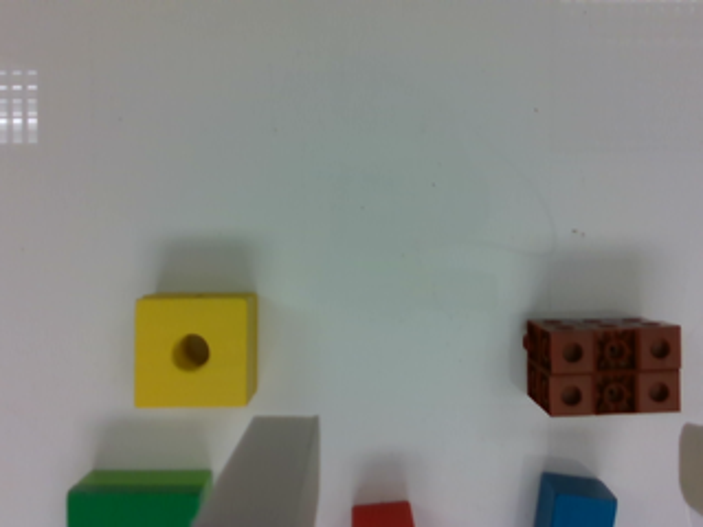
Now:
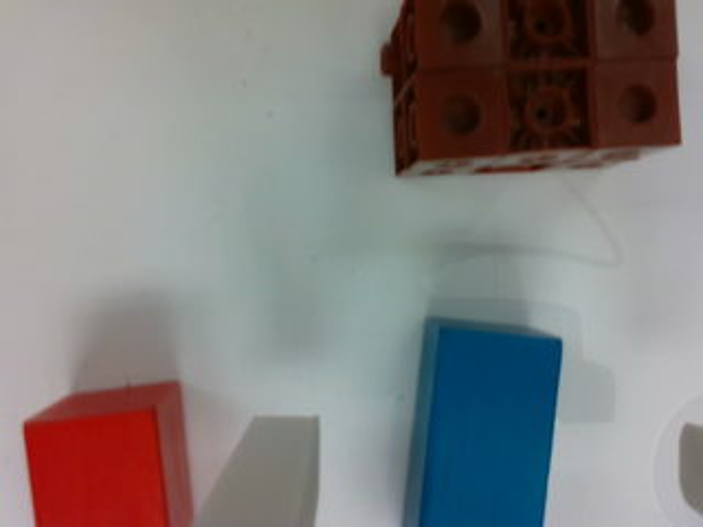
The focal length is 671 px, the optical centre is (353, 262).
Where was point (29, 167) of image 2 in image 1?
[335, 387]
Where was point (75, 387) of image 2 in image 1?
[355, 502]
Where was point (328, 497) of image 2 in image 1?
out of view
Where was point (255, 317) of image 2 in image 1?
[449, 468]
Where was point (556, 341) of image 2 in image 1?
[614, 500]
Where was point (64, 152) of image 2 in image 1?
[353, 379]
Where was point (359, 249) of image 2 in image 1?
[506, 434]
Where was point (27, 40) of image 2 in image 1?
[337, 322]
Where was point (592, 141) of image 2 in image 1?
[635, 410]
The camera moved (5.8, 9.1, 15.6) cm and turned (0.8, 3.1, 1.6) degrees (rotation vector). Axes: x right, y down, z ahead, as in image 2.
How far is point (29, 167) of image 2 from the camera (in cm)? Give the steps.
In image 1: (335, 387)
Lens distortion: small
Corrected for the turn = (335, 387) rotated by (-0.8, -3.1, -1.6) degrees = (302, 398)
Disparity in x = 302 − 29 = 273 px
Pixels from centre = 302 − 353 = -51 px
Depth = (focal length × move right − pixels from centre × move ahead) / disparity = (671 × 5.8 − (-51) × 15.6) / 273 = (3891.8 − (-795.6)) / 273 = 4687.4 / 273 = 17.2 cm
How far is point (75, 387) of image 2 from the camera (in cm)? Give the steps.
In image 1: (355, 502)
Lens distortion: small
Corrected for the turn = (355, 502) rotated by (-0.8, -3.1, -1.6) degrees = (325, 513)
Disparity in x = 325 − 75 = 250 px
Pixels from centre = 325 − 353 = -28 px
Depth = (focal length × move right − pixels from centre × move ahead) / disparity = (671 × 5.8 − (-28) × 15.6) / 250 = (3891.8 − (-436.8)) / 250 = 4328.6 / 250 = 17.3 cm
